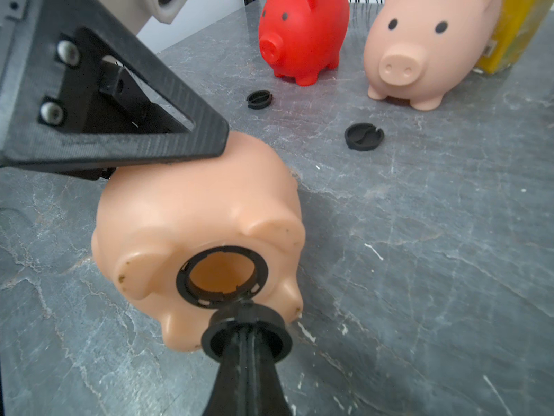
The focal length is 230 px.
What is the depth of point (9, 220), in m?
0.27
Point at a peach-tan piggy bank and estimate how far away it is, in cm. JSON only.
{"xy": [428, 38], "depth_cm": 19.3}
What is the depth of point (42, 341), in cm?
17.7
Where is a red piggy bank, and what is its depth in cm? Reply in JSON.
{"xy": [301, 26], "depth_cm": 26.3}
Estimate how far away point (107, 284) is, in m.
0.20
